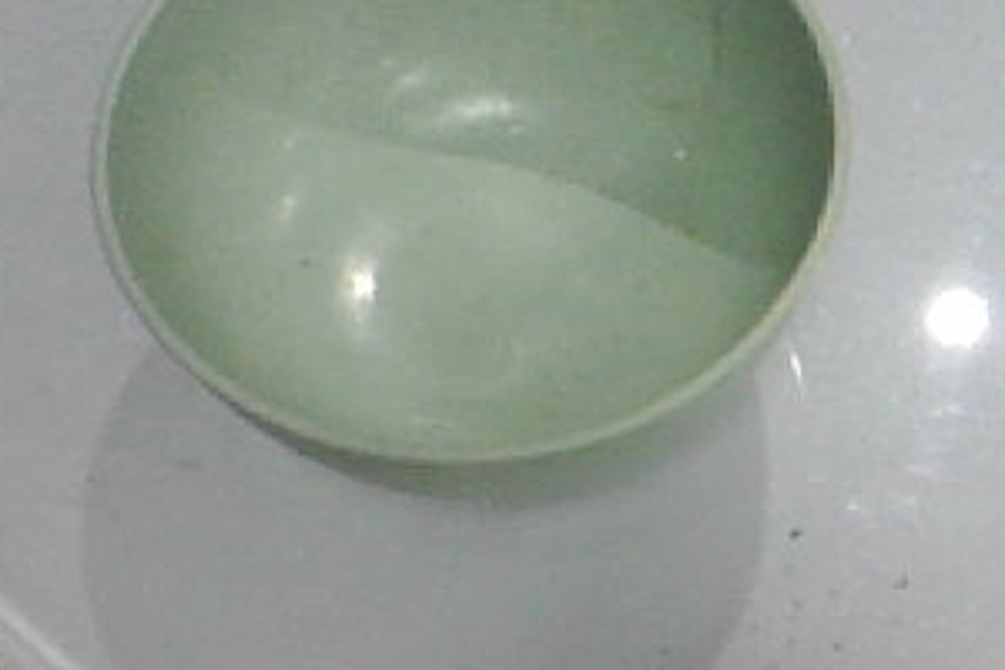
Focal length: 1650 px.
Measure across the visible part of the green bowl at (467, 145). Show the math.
Real size ≈ 12.8 cm
Edges: (98, 157), (835, 157)
Size in pixels = 835 - 98 = 737 px
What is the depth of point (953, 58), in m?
0.383
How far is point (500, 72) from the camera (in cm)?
34.4
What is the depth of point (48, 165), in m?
0.365
